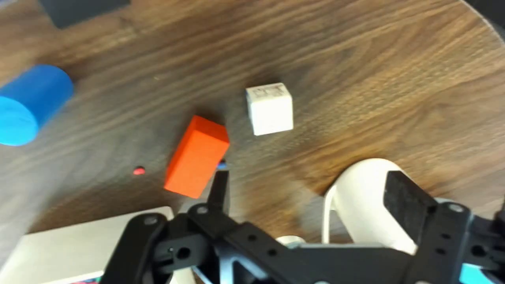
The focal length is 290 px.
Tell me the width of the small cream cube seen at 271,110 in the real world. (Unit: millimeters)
~35mm
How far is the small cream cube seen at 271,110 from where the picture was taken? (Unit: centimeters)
~22.1cm
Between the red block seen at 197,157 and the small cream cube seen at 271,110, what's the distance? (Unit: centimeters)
~6.9cm
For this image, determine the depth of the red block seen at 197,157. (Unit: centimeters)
~22.8cm
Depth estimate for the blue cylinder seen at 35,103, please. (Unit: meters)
~0.164m
